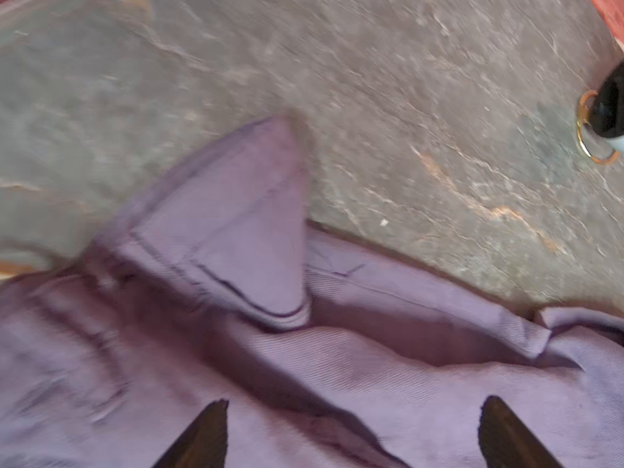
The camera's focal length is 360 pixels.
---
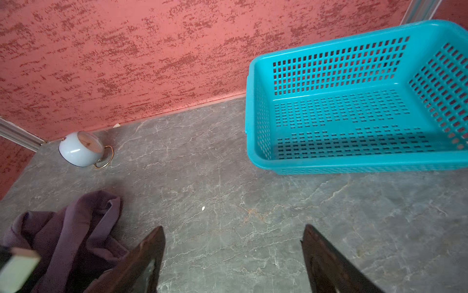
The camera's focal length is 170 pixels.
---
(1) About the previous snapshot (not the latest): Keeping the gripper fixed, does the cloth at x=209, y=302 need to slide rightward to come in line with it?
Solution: Yes
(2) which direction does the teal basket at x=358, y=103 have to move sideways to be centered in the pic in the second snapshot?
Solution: Left
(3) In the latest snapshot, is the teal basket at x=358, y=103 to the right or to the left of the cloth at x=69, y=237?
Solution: Right
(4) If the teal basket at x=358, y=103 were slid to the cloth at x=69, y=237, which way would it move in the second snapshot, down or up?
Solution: Down
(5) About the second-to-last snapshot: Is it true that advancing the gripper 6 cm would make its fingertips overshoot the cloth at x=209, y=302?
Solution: No
